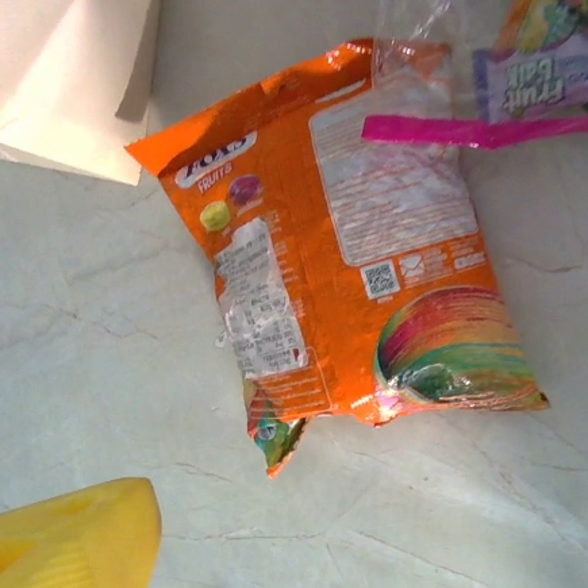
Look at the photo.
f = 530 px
In the pointing direction, the distance still to close between the jaws and the crinkly orange packet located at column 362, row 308 is 0.103 meters.
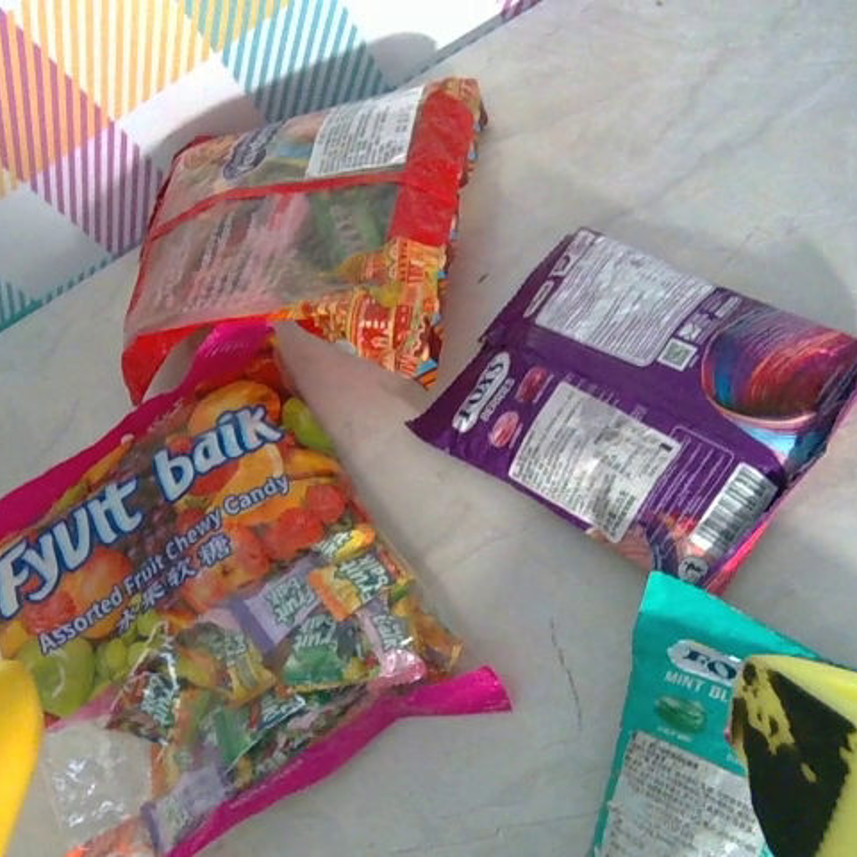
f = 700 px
In the pointing direction, the distance still to close between the jaws and the candy packet located at column 648, row 400 is 0.199 meters.
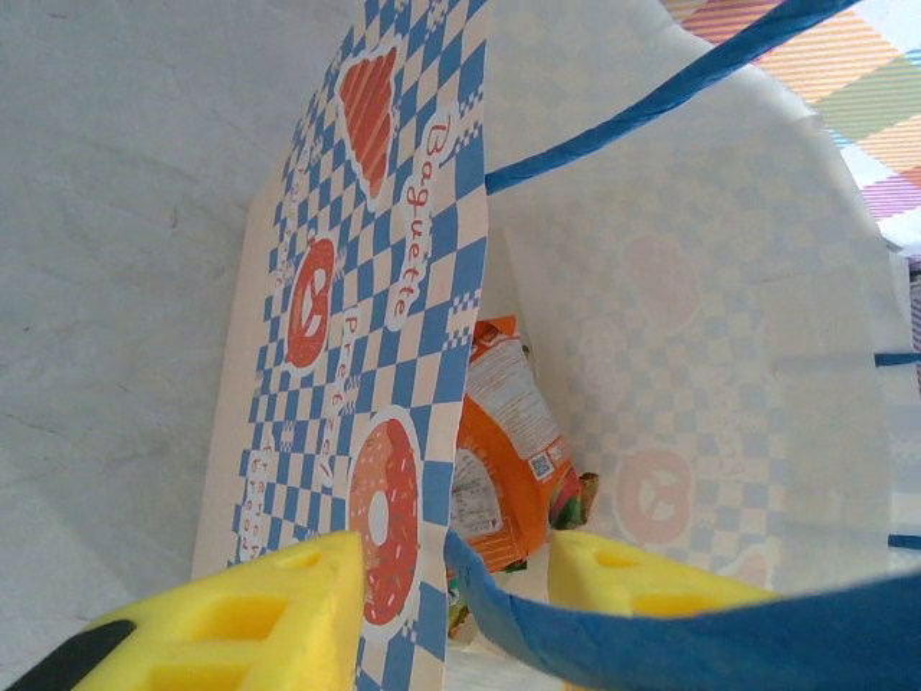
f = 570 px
In the pointing direction, the distance still to close between the jaws and the orange snack packet is 0.175 meters.
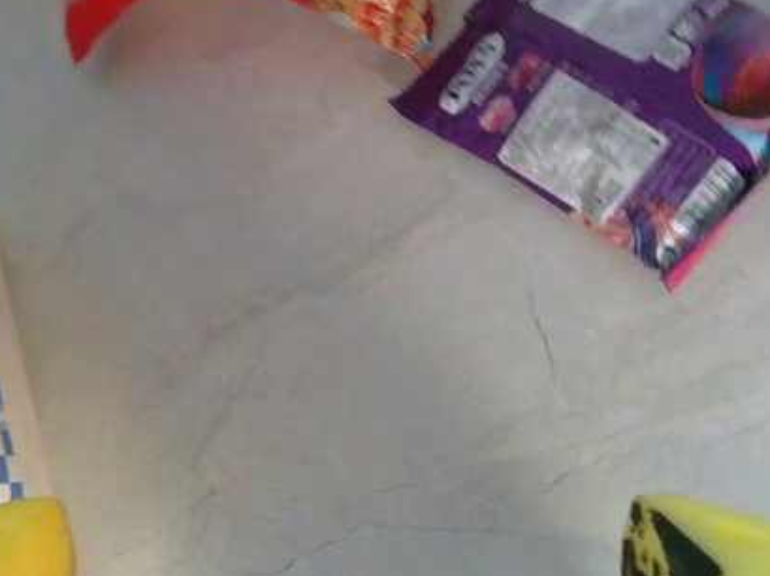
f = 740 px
In the pointing direction, the distance still to close between the jaws and the purple packet is 0.269 meters.
